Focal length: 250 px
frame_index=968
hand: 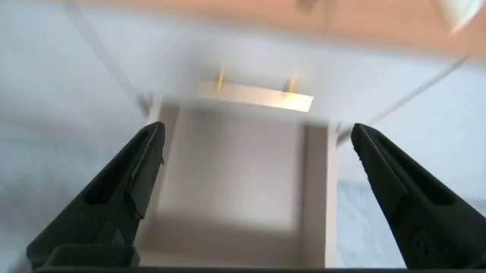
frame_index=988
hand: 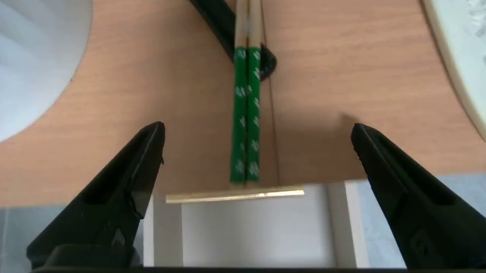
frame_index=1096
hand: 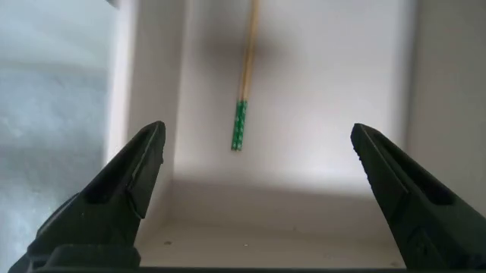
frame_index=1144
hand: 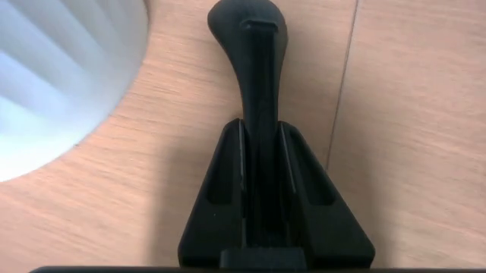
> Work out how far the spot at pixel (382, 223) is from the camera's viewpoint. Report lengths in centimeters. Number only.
11.7
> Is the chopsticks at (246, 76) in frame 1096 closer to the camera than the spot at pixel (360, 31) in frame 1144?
nope
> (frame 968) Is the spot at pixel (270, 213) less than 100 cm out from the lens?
yep
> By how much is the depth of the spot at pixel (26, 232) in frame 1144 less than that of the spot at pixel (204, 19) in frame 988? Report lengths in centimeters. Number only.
5.1
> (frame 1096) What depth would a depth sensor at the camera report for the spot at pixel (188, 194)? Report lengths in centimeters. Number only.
35.9
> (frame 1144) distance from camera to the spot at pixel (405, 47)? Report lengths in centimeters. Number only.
15.5
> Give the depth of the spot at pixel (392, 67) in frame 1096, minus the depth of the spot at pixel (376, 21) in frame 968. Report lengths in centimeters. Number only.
10.9
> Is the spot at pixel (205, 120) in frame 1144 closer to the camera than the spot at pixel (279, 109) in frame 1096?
yep
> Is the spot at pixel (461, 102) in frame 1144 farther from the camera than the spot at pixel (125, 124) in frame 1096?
nope
